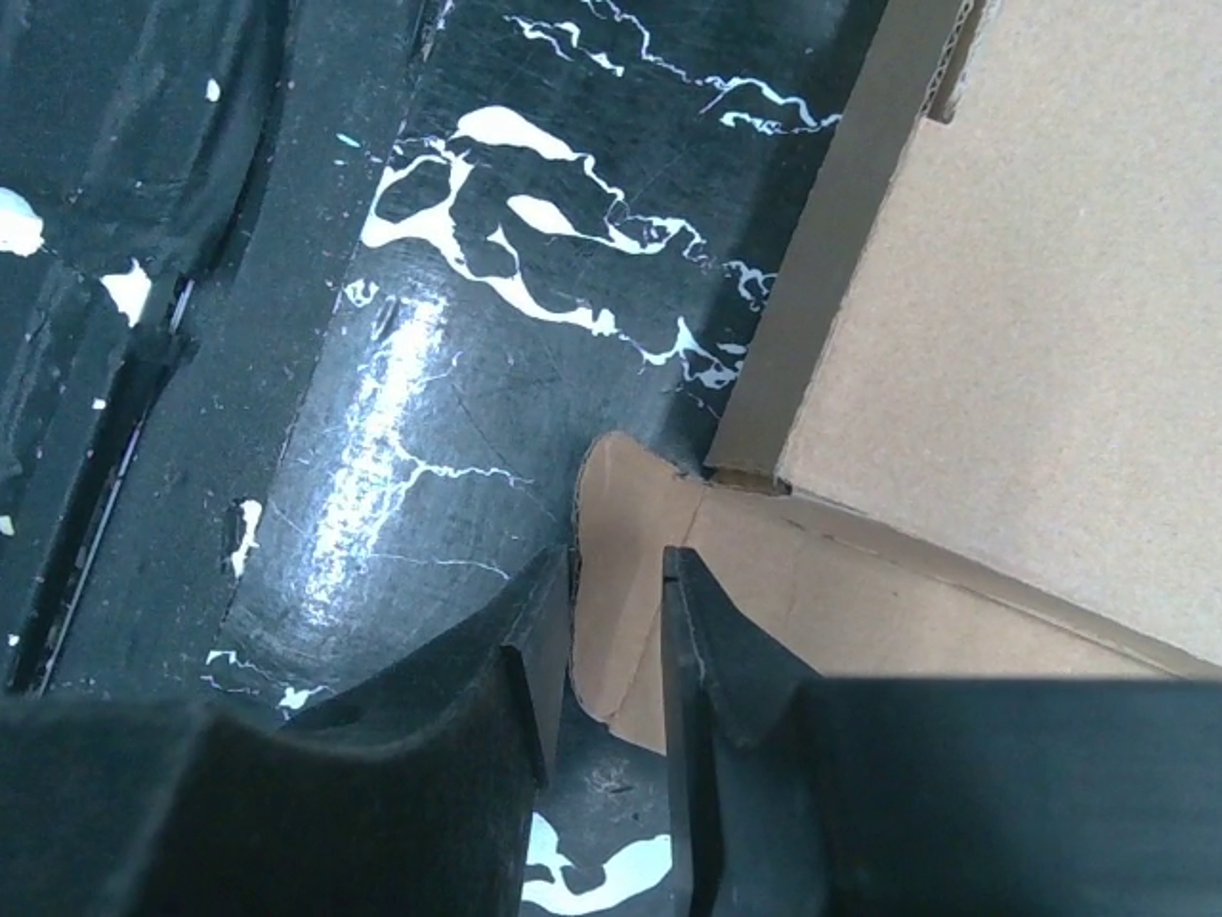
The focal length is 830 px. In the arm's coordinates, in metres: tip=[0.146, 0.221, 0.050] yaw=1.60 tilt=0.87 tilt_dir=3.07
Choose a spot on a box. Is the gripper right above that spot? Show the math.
Box: at (1182, 287)
Going straight down, the gripper lands at: (599, 547)
Error right in the picture ≈ 0.089 m
Error up in the picture ≈ 0.046 m
Picture right, in the arm's axes = (cos(yaw), sin(yaw)) = (cos(1.60), sin(1.60)) = (-0.029, 1.000)
Picture up, in the arm's axes = (-sin(yaw), cos(yaw)) = (-1.000, -0.029)
Move = error right · picture right + error up · picture up = 0.089 · (-0.029, 1.000) + 0.046 · (-1.000, -0.029) = (-0.049, 0.088) m
New position = tip + move = (0.146, 0.221) + (-0.049, 0.088) = (0.097, 0.309) m
Distance to move = √((-0.049)² + 0.088²) = 0.101 m
Lined up (within 0.02 m)? 0.101 ≥ 0.02, so no
